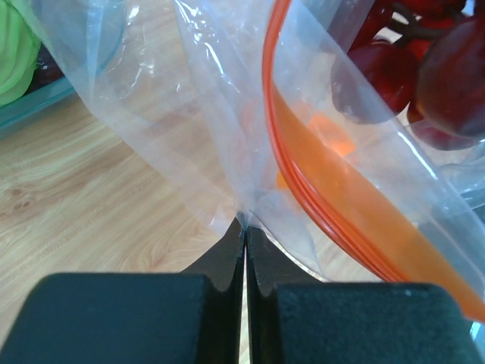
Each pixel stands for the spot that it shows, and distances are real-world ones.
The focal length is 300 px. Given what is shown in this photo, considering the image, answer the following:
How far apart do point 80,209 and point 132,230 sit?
0.042 m

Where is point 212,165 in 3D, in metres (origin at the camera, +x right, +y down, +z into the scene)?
(-0.024, -0.013, 0.201)

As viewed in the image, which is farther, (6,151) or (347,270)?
(347,270)

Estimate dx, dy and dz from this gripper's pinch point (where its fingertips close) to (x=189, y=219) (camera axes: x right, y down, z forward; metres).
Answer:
(-0.050, 0.011, 0.112)

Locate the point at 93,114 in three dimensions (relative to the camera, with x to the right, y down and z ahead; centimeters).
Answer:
(-13.3, -6.0, 25.3)

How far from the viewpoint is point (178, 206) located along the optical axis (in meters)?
0.260

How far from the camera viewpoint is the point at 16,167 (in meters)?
0.223

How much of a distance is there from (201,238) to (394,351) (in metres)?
0.242

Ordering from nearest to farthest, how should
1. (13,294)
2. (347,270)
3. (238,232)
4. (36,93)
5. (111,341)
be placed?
(111,341)
(238,232)
(36,93)
(13,294)
(347,270)

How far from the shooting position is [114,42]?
0.192 metres

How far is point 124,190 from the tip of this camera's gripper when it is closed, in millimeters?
143

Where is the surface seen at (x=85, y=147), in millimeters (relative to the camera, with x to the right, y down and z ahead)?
(-135, -31, 244)

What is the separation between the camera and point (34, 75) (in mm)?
196

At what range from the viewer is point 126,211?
0.244m

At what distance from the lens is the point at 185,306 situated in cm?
3.1

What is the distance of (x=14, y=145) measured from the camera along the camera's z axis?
226mm

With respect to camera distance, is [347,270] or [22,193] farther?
[347,270]

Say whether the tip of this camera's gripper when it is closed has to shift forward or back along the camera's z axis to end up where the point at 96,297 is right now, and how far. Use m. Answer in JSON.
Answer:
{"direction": "back", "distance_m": 0.117}

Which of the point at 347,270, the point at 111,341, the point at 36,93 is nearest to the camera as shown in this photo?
the point at 111,341

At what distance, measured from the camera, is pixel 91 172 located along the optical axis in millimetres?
242

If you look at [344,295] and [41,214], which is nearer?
[344,295]

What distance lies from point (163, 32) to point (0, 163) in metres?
0.157

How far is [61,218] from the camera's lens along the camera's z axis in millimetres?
226

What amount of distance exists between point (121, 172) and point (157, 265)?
0.278 ft

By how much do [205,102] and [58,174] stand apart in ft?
0.446

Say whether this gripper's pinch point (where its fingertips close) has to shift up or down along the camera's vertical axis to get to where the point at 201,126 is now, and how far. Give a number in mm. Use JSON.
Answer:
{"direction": "up", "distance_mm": 60}
